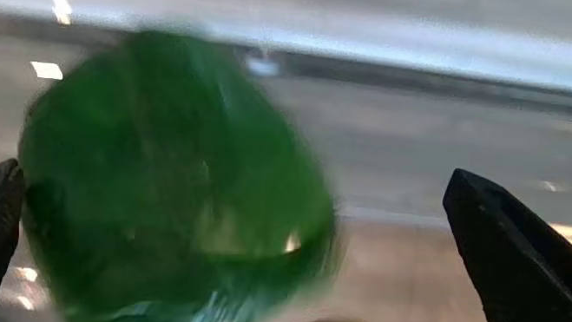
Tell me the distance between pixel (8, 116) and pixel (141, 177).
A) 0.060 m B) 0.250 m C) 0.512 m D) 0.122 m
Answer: D
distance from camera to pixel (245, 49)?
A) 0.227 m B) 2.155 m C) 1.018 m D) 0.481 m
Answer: A
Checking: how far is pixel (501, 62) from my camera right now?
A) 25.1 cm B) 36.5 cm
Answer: A
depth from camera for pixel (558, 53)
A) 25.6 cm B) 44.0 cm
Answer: A
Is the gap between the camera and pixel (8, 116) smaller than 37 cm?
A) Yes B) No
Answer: A
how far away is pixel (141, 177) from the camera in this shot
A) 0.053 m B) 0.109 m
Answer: B
